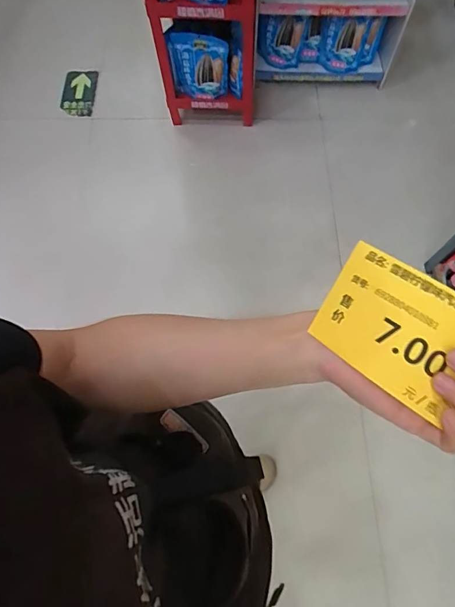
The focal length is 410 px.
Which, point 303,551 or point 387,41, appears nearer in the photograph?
point 303,551

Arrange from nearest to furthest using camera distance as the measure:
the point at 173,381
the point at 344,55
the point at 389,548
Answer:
the point at 173,381 < the point at 389,548 < the point at 344,55

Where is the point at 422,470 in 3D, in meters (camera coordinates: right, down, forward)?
(0.654, 0.548, 1.412)

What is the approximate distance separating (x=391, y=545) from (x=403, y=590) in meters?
0.113

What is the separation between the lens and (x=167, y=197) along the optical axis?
7.217 feet

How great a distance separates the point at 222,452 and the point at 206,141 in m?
1.606

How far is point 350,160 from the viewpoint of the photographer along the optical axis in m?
2.126

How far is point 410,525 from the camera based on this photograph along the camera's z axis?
1371mm

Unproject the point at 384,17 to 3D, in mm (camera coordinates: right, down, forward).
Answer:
(635, -1162, 1498)

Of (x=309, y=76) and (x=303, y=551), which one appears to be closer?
(x=303, y=551)

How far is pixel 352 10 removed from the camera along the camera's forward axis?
57.35 inches

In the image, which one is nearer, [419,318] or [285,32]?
[419,318]

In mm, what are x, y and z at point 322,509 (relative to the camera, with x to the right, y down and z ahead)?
(323, 676, 1463)

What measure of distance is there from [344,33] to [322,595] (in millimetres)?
2012

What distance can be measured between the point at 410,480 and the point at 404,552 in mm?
200

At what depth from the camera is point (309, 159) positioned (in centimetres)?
212.0

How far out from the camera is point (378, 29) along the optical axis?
155.4cm

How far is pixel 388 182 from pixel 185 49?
1271mm

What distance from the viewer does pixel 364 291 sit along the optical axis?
0.885 feet

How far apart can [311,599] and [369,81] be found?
2.045 meters

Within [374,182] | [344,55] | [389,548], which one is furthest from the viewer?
[374,182]

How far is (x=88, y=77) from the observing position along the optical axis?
6.123ft

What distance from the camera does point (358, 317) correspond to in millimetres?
270
